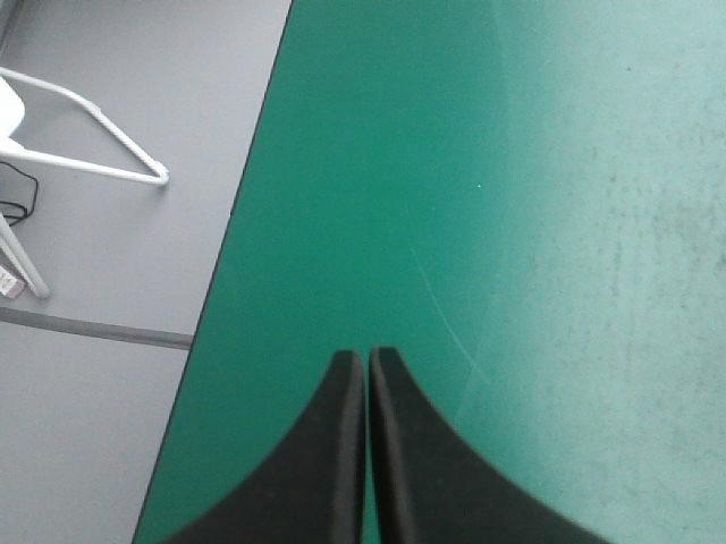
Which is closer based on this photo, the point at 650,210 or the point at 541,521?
the point at 541,521

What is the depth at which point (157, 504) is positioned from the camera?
34.8cm

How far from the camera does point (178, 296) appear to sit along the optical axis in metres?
0.678

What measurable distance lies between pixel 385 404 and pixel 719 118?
13.53 inches

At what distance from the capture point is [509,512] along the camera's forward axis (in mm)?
63

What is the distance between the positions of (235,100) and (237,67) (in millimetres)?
54

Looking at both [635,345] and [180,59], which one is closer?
[635,345]

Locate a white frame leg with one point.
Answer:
[103,170]

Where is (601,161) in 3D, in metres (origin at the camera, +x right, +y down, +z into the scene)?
(0.151, -0.052, 0.351)

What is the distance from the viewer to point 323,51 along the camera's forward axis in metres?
0.431

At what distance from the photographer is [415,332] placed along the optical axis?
34.3 cm

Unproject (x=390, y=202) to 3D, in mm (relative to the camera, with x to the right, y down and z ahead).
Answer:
(22, -28, 377)

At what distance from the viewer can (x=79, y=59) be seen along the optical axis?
0.862 meters

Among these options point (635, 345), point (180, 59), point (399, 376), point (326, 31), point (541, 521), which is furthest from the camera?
point (180, 59)

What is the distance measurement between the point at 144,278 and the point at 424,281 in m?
0.464

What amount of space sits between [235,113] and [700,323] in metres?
0.609

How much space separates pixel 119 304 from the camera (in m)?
0.696

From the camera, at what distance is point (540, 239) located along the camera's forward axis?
0.344 m
